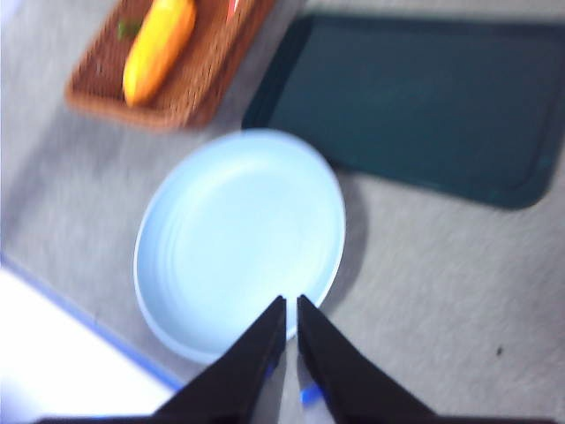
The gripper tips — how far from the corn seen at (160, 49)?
409 millimeters.
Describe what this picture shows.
An empty light blue plate sits on a grey speckled surface beside a dark rectangular tray and a brown basket holding a yellow item, with dark gripper fingers at the bottom edge.
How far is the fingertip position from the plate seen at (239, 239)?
236 millimeters.
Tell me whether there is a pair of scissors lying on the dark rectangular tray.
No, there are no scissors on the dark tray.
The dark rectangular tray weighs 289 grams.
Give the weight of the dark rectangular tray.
289 grams
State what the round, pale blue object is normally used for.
It is normally used for holding or serving food.
